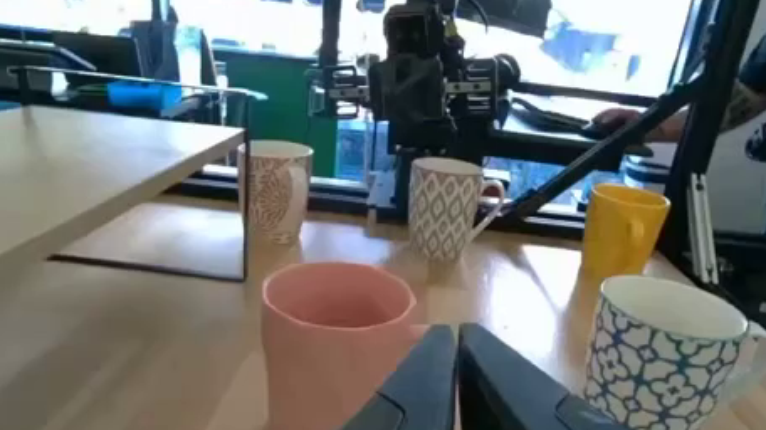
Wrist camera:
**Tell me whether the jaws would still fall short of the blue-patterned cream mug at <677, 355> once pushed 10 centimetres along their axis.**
yes

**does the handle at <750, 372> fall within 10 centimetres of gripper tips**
no

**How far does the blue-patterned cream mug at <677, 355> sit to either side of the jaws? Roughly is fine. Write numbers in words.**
fifteen centimetres right

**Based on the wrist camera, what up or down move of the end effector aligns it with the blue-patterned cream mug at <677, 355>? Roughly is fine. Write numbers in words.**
eleven centimetres down

